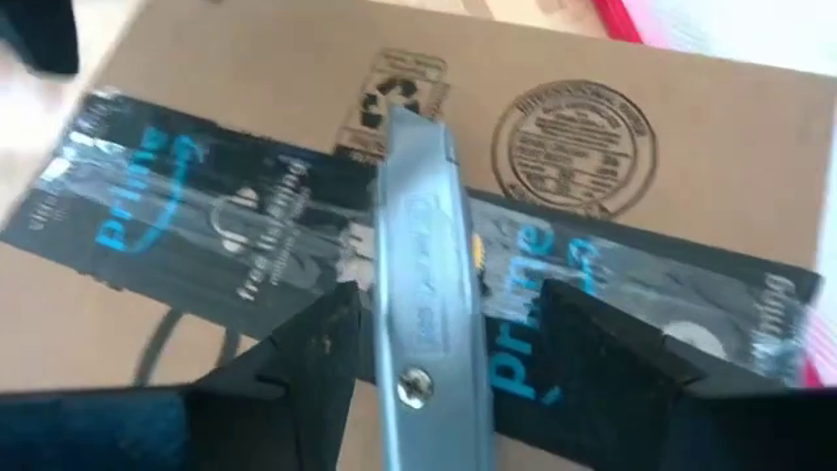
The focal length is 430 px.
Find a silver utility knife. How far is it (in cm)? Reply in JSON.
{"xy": [432, 357], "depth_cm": 11.9}
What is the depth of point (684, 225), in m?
0.127
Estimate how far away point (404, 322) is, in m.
0.122
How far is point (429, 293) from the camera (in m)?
0.124
